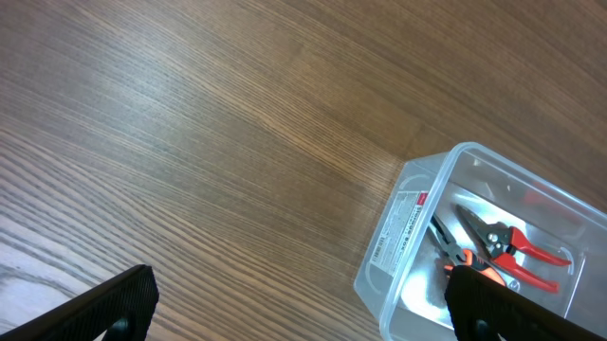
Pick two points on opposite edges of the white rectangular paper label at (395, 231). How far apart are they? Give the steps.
Real size ≈ 8.0 cm
Opposite edges: (380, 268), (413, 191)
Size in the image = sqrt((413 - 380)^2 + (268 - 191)^2) = 84 px
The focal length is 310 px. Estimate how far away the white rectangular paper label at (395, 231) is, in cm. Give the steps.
Depth = focal length * real size / size in the image = 310 * 8.0 / 84 = 29.5 cm
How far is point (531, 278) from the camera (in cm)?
37.9
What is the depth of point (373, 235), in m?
0.34
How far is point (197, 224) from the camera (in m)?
0.31
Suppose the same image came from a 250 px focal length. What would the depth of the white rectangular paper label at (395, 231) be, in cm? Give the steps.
Depth = focal length * real size / size in the image = 250 * 8.0 / 84 = 23.8 cm
